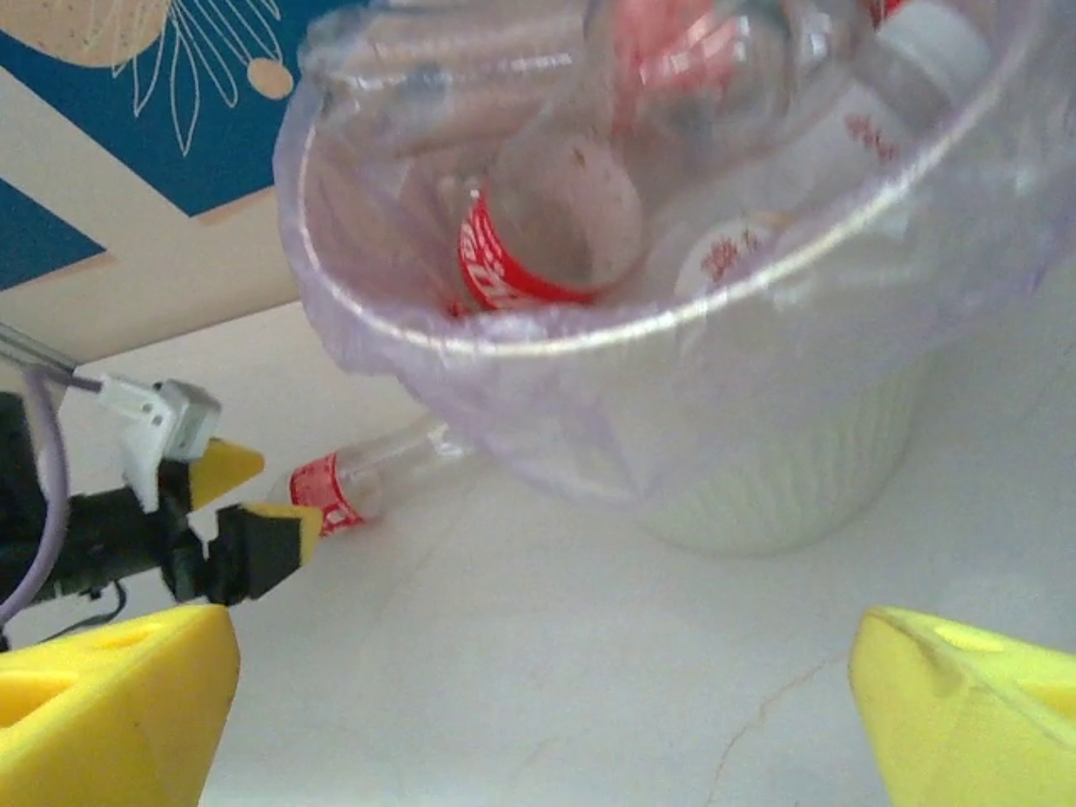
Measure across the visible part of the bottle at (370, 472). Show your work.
Real size ~ 5.6 cm
Endpoints: (358, 443), (386, 508)
Size in the image = sqrt((386 - 358)**2 + (508 - 443)**2) = 71 px
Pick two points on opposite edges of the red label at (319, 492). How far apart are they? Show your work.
Real size ~ 5.6 cm
Endpoints: (308, 465), (336, 530)
Size in the image = sqrt((336 - 308)**2 + (530 - 465)**2) = 71 px
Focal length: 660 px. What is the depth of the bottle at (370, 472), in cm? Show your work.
Distance = focal length * real size / size in the image = 660 * 5.6 / 71 = 52.1 cm
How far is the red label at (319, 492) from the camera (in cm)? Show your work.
Distance = focal length * real size / size in the image = 660 * 5.6 / 71 = 52.1 cm
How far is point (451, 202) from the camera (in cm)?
34.4
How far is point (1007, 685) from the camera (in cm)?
6.9
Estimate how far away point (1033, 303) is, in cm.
41.4
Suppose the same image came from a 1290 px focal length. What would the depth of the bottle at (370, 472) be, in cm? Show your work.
Distance = focal length * real size / size in the image = 1290 * 5.6 / 71 = 101.7 cm
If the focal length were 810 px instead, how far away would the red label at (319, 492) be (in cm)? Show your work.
Distance = focal length * real size / size in the image = 810 * 5.6 / 71 = 63.9 cm
